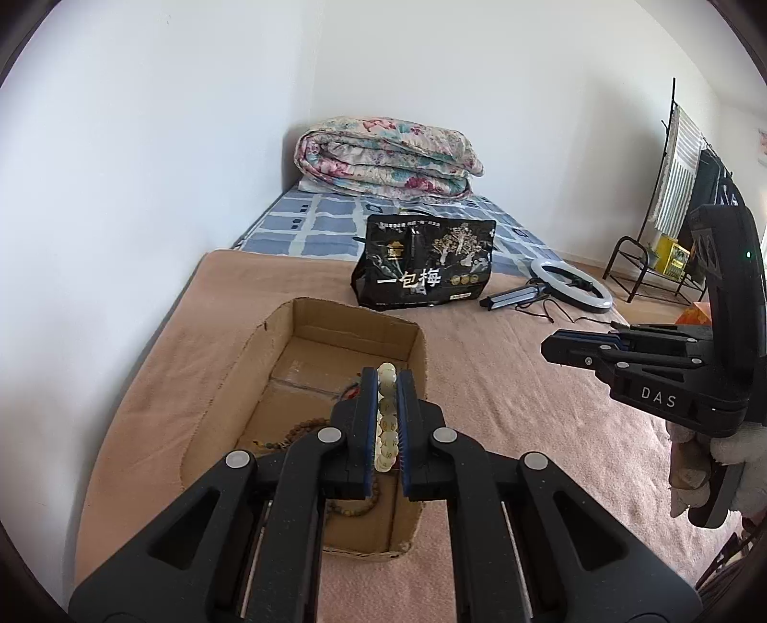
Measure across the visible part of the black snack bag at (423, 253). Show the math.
Physical size: about 14.7 cm
Opposite edges: (423, 214), (423, 305)
Size in the image = 305 - 214 = 91 px
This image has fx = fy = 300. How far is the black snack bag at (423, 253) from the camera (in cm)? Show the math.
Depth = focal length * physical size / size in the image = 300 * 14.7 / 91 = 48.5 cm
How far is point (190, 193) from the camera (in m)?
0.395
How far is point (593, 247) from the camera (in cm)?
182.2
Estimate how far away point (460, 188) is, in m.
1.127
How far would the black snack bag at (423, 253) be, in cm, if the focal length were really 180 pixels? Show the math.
Depth = focal length * physical size / size in the image = 180 * 14.7 / 91 = 29.1 cm
